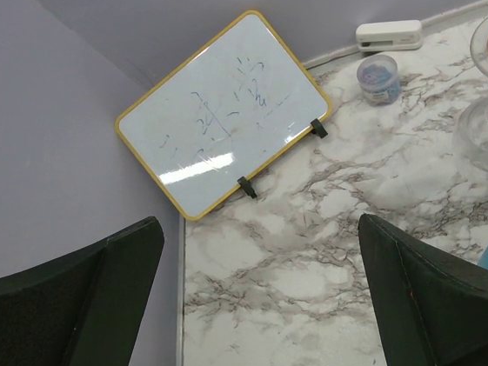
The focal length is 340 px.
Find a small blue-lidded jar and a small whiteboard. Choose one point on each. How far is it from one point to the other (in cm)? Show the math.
Small blue-lidded jar: pixel (378, 72), depth ~ 50.3 cm
Small whiteboard: pixel (241, 101), depth ~ 54.4 cm
Difference in the image plane ~ 21.0 cm
Depth difference = 54.4 - 50.3 = 4.1 cm
Total distance = sqrt(difference in the image plane**2 + depth difference**2) = sqrt(21.0**2 + 4.1**2) = 21.4 cm
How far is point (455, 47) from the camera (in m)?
0.53
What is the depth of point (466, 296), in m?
0.07
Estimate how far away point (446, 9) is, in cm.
56.7
